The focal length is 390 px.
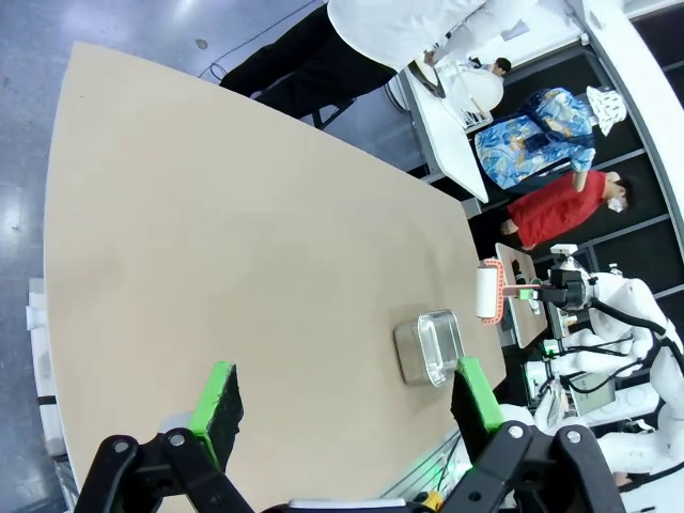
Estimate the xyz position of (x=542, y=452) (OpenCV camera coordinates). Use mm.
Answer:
(56, 53, 89)

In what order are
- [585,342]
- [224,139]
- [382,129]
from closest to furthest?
[224,139], [585,342], [382,129]

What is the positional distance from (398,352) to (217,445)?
0.566m

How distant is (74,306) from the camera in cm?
27.0

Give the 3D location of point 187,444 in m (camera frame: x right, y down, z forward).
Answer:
(-0.041, 0.049, 0.091)

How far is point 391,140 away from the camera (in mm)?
3142

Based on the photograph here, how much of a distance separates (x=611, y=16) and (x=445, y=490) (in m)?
5.058

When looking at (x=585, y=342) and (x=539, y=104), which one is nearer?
(x=539, y=104)

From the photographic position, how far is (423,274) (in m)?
0.824

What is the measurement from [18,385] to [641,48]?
5.458m

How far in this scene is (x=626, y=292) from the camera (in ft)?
2.327

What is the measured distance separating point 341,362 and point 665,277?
4.288m

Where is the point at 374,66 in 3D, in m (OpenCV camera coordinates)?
(0.095, -0.559, 1.011)

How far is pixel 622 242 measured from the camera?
355.7cm

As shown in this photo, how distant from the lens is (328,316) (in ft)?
1.748

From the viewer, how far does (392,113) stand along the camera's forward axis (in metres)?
3.427

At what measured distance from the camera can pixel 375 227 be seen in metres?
0.713

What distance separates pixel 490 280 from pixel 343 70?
71.5 centimetres

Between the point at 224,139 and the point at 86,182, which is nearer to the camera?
the point at 86,182

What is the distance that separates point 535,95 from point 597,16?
10.414 feet

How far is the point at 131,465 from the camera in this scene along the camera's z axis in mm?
84

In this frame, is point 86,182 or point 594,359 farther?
point 594,359

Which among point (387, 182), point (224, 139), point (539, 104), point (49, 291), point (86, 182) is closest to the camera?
point (49, 291)
